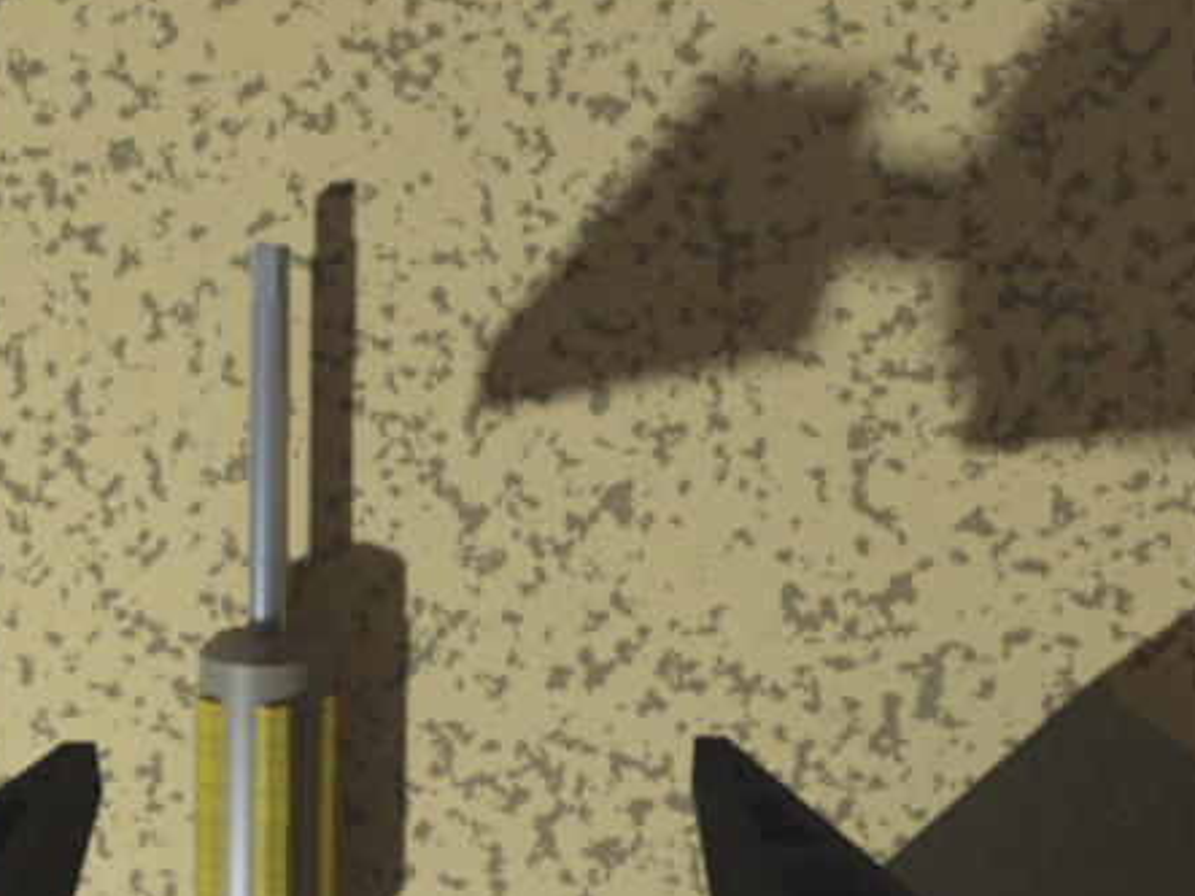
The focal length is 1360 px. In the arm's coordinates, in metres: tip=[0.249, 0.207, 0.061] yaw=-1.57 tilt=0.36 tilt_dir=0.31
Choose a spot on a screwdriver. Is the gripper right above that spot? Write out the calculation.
Screwdriver: pixel (265, 730)
Spot straight below the gripper: (452, 657)
Offset right in the picture ≈ -0.029 m
Offset up in the picture ≈ -0.007 m
Picture right, in the arm's axes = (cos(yaw), sin(yaw)) = (cos(-1.57), sin(-1.57)) = (0.001, -1.000)
Picture up, in the arm's axes = (-sin(yaw), cos(yaw)) = (1.000, 0.001)
Move = offset right × picture right + offset up × picture up = -0.029 × (0.001, -1.000) + (-0.007) × (1.000, 0.001) = (-0.007, 0.029) m
Target = tip + move = (0.249, 0.207) + (-0.007, 0.029) = (0.242, 0.236) m
Distance to move = √((-0.007)² + 0.029²) = 0.030 m
Lined up (within 0.02 m)? 0.030 ≥ 0.02, so no
